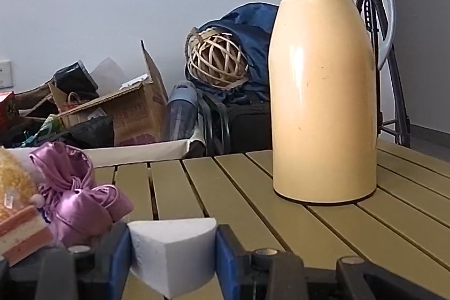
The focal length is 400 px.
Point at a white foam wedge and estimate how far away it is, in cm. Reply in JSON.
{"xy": [172, 252], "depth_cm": 11.6}
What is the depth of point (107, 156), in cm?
76.7
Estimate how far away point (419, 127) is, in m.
2.447
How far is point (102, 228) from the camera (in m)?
0.336
